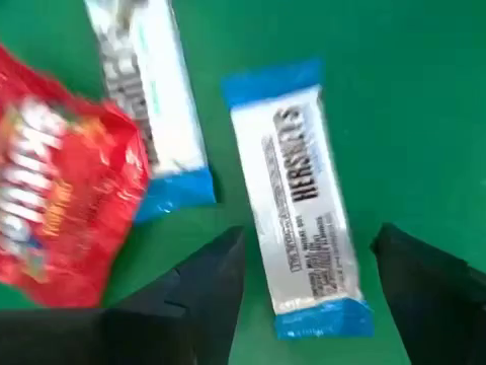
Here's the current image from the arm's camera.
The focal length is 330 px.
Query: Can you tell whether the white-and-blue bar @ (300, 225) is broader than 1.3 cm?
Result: Yes.
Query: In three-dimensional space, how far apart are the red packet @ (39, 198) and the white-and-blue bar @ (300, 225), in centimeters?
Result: I get 8.7 cm.
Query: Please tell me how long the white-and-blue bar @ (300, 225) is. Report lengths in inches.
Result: Best guess, 3.8 in.
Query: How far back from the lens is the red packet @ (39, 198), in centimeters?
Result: Roughly 10.7 cm.
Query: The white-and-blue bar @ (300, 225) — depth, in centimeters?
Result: Depth: 11.7 cm.
